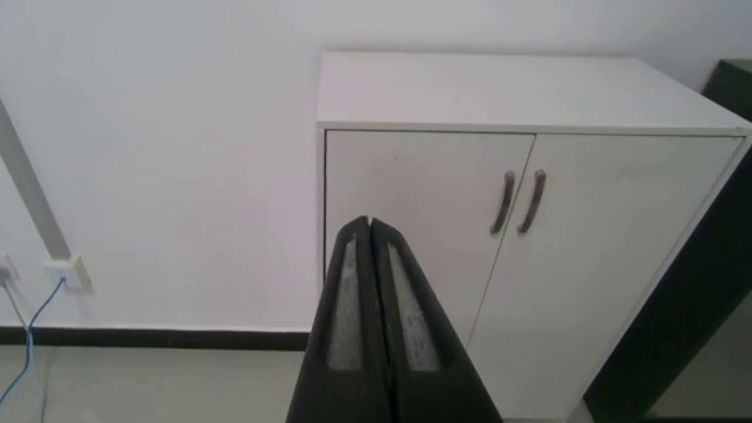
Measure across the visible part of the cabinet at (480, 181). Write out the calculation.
Actual size ≈ 59.1 cm
Endpoints: (321, 76), (648, 292)
Size in pixels = √((648 - 321)² + (292 - 76)²) = 392 px
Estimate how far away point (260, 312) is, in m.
1.161
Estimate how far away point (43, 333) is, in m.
1.208
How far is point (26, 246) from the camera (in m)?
1.019
